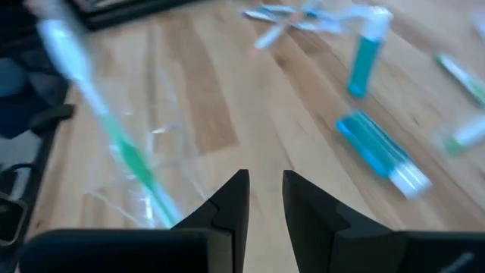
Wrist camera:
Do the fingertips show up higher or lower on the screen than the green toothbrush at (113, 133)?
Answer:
lower
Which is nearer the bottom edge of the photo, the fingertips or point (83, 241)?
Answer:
point (83, 241)
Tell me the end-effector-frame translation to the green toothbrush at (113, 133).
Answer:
17.7 centimeters to the left, 5.0 centimeters down, 20.0 centimeters forward
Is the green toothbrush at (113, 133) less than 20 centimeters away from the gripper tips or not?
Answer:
no
